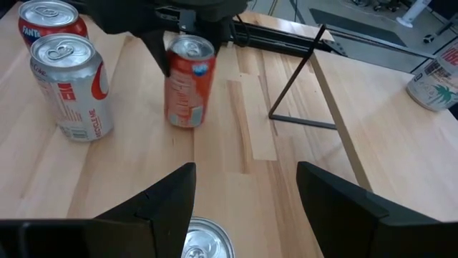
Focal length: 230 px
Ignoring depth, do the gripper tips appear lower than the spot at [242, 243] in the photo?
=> no
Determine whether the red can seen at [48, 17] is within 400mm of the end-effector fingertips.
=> yes
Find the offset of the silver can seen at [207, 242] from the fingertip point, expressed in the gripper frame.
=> left: 24mm; down: 74mm; forward: 28mm
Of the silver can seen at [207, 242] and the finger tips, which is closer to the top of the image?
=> the finger tips
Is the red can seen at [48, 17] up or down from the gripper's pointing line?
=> up
